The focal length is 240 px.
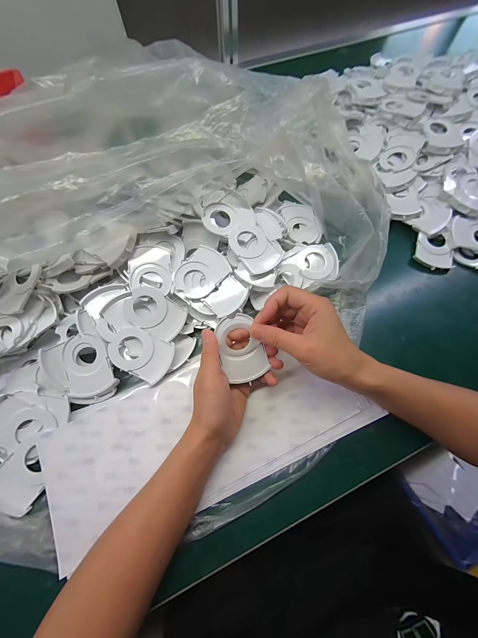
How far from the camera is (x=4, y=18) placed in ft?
2.10

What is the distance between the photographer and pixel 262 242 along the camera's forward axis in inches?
13.37

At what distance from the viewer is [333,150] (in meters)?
0.42

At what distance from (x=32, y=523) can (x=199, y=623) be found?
0.25 meters

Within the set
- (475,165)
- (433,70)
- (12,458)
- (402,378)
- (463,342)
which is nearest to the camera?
(402,378)

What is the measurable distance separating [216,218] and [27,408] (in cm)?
34.6

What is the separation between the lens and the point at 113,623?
0.18 metres

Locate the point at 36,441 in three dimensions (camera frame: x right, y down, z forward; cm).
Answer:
(-23.3, 14.1, 27.6)

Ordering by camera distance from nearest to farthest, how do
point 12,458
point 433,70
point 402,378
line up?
1. point 402,378
2. point 12,458
3. point 433,70

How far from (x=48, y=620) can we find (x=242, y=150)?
19.82 inches

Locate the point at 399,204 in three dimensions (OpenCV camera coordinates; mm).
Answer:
(268, -192, 400)

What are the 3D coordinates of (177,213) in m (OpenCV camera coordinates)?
(-0.085, -0.147, 0.332)

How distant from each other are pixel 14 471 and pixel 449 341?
56.0 cm

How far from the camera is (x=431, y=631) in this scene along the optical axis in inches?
7.16

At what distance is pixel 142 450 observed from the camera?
27.5 centimetres

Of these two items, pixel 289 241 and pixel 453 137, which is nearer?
pixel 289 241

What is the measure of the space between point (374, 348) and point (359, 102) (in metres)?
0.47

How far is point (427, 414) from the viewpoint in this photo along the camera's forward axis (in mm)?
239

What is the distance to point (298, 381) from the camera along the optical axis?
0.985ft

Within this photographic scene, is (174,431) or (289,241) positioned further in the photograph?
(289,241)

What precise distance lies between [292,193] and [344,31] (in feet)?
6.93

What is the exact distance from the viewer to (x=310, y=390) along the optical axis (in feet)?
0.97

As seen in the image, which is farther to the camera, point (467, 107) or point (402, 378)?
point (467, 107)
